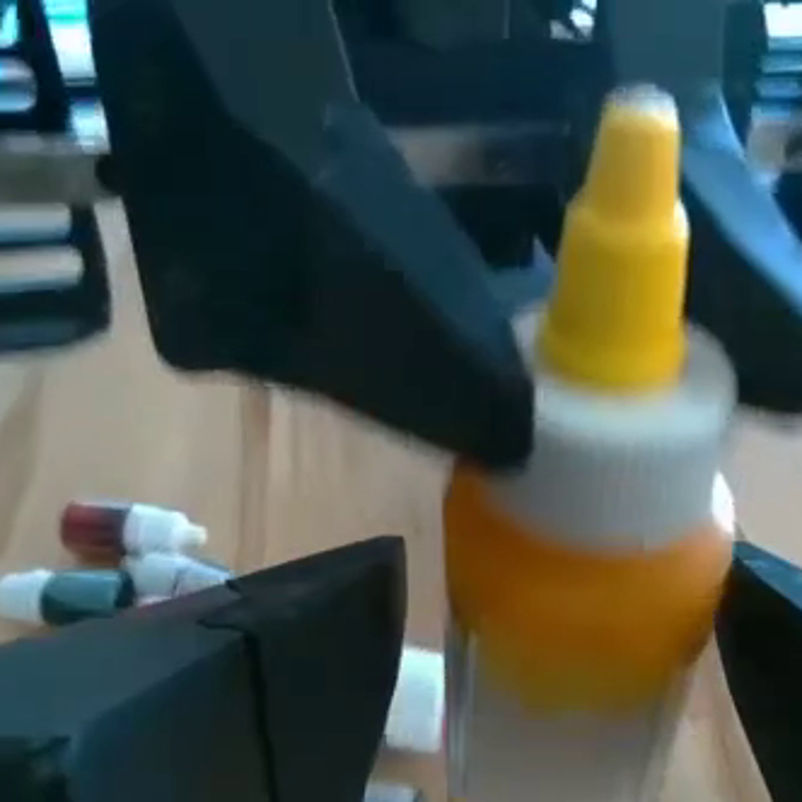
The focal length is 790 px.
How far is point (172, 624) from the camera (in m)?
0.07
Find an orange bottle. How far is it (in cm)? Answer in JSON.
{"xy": [585, 539], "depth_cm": 7.9}
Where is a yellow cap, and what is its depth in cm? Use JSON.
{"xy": [612, 336], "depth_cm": 7.2}
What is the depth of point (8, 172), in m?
0.11
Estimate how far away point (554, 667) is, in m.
0.09
